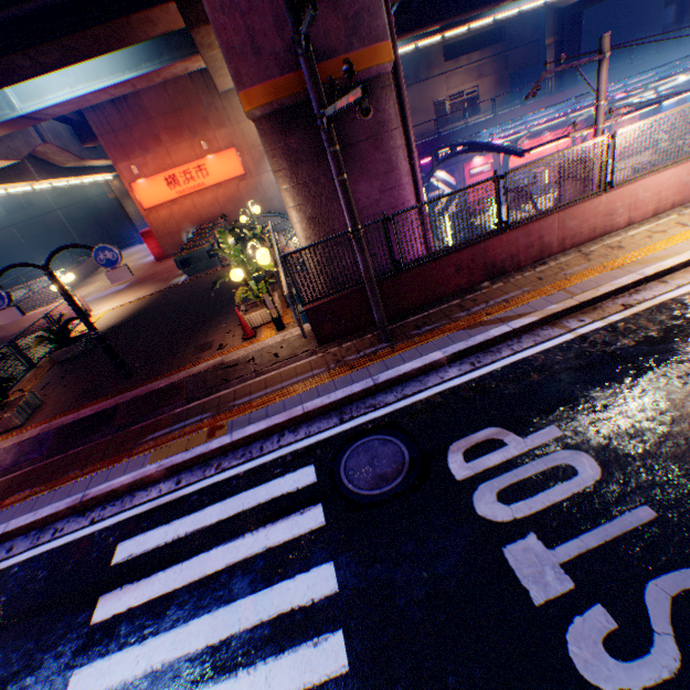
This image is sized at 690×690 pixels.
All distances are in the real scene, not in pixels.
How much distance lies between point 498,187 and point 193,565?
843 centimetres

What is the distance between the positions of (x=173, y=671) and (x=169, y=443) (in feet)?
12.3

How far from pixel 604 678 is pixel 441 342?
16.0 ft

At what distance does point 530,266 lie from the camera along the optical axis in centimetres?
826

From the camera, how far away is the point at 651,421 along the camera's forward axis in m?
4.46

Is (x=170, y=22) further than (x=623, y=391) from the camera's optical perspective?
Yes

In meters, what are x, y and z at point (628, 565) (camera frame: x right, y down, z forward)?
(2.69, 2.10, 3.33)

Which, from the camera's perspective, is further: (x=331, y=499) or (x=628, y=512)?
(x=331, y=499)

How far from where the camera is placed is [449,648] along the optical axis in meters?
3.23

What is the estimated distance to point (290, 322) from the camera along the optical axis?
9.28 m

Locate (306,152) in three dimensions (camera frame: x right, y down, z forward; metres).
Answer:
(-0.84, -4.17, 7.69)

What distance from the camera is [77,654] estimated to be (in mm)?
4195

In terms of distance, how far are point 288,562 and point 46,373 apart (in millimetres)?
11828

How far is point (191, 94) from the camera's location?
66.5 feet

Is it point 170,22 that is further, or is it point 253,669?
point 170,22

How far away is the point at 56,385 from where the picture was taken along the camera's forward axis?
10.5 metres

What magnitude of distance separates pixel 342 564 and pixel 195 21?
1188 centimetres

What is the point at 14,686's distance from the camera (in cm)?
411

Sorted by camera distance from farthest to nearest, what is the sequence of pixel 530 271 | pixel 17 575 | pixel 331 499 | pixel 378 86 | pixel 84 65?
1. pixel 84 65
2. pixel 530 271
3. pixel 378 86
4. pixel 17 575
5. pixel 331 499

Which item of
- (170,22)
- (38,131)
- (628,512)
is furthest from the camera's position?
(38,131)

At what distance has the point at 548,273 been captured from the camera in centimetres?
783

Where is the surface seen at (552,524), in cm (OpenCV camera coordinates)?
(225, 195, 382)

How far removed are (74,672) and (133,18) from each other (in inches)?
530
